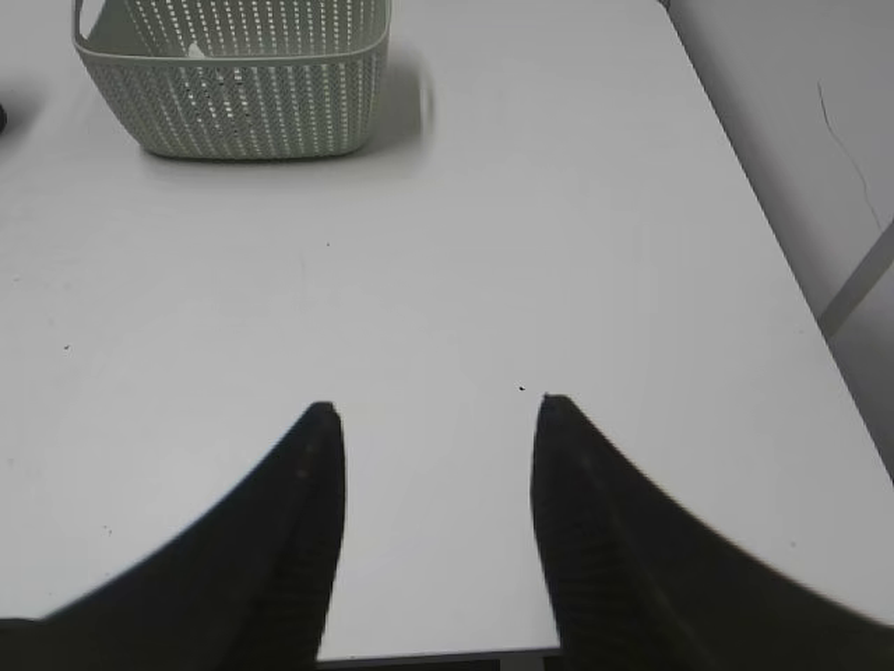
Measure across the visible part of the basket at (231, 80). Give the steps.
Actual size ≈ 17.7 cm
Edge pixels: (92, 79), (380, 79)
Size in pixels = 380 - 92 = 288 px
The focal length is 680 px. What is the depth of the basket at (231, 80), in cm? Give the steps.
Depth = focal length × actual size / size in pixels = 680 × 17.7 / 288 = 41.8 cm
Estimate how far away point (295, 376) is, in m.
0.39
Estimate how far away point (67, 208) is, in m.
0.46
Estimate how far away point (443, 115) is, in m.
0.54
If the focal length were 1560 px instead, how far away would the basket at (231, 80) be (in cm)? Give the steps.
Depth = focal length × actual size / size in pixels = 1560 × 17.7 / 288 = 95.9 cm
